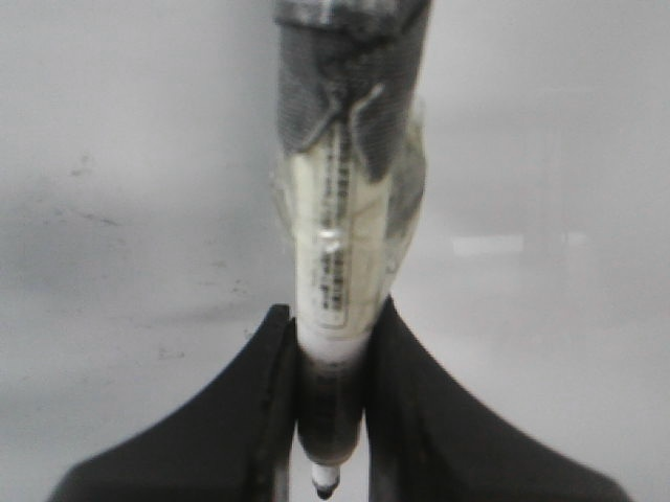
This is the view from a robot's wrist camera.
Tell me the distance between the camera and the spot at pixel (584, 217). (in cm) approx. 12.7cm
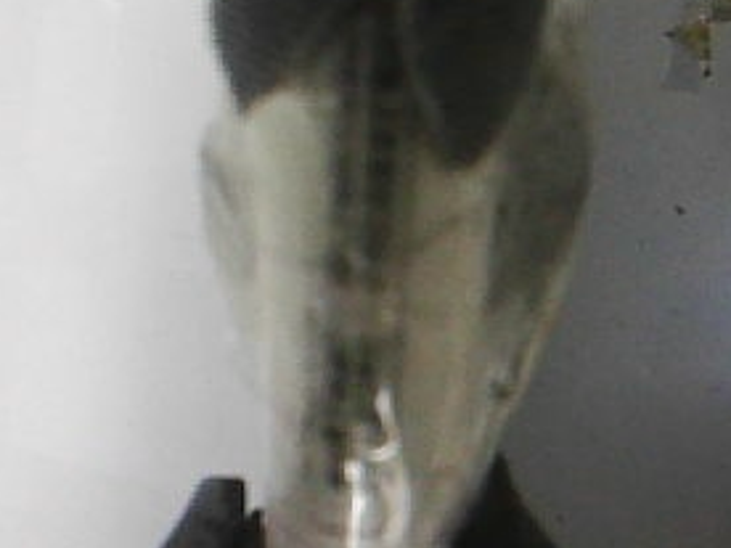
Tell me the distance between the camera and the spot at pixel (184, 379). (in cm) approx. 36.1cm
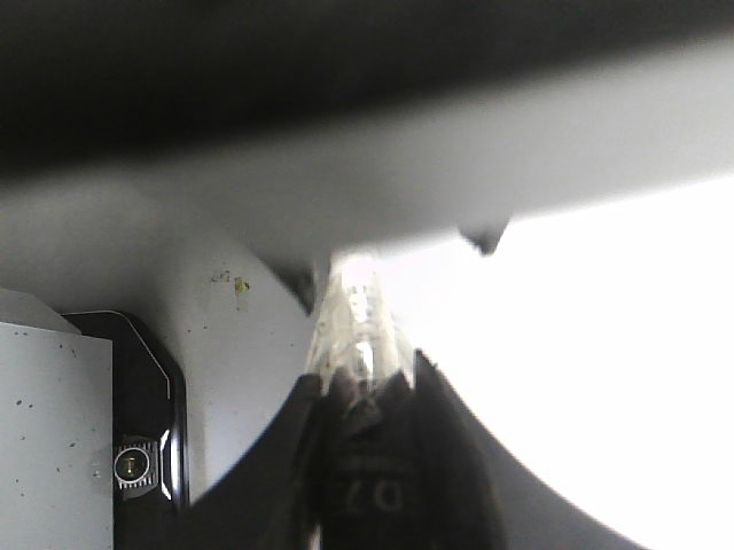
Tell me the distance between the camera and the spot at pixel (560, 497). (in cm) approx. 7.2cm
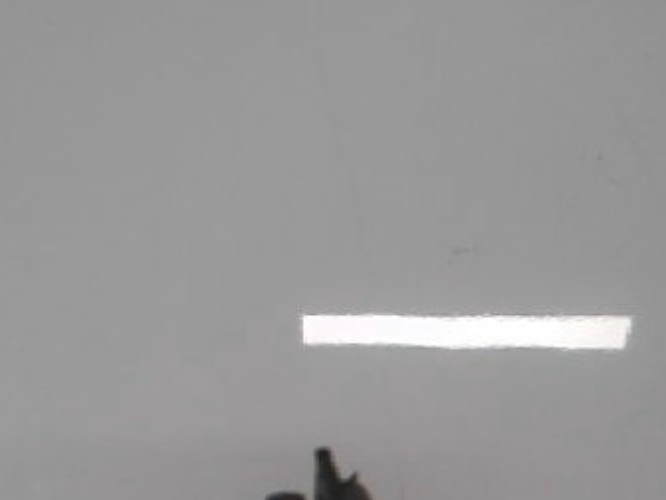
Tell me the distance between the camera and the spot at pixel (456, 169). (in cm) approx. 32.3cm
